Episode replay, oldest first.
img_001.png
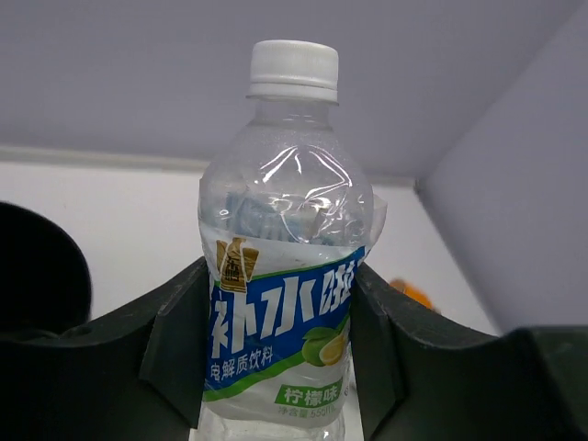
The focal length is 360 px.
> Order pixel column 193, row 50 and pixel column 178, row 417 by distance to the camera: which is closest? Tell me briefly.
The closer one is pixel column 178, row 417.
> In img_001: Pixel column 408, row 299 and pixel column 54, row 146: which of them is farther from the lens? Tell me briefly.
Pixel column 54, row 146 is deeper.
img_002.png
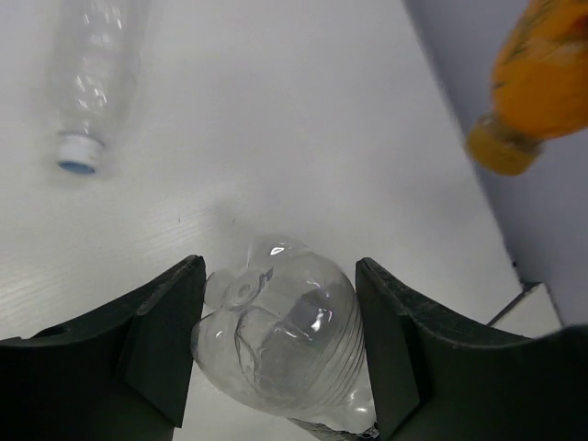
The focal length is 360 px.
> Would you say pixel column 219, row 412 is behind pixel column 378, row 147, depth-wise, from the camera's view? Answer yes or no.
no
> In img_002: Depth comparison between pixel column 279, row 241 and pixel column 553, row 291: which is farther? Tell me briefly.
Probably pixel column 553, row 291.
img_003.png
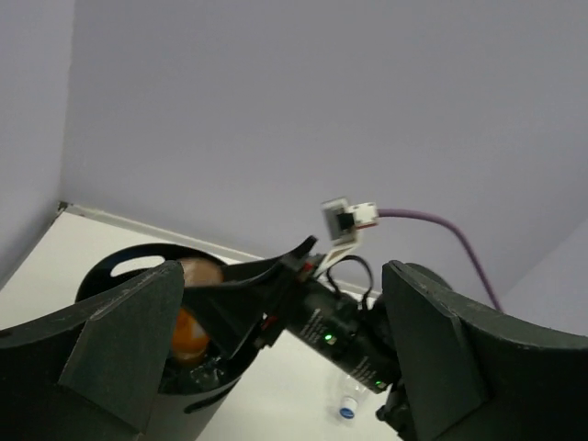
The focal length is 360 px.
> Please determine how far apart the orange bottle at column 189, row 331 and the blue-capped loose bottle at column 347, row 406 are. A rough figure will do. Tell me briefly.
The distance is about 14 inches.
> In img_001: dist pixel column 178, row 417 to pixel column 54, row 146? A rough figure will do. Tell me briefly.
Straight line: 28 inches.
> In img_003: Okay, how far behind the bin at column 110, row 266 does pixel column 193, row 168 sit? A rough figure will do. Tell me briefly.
By about 14 inches.
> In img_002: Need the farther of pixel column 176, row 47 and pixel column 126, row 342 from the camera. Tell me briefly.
The more distant is pixel column 176, row 47.
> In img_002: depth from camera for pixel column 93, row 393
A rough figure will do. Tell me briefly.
3 inches, roughly.
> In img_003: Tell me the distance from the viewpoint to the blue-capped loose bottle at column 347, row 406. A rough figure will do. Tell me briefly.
About 24 inches.
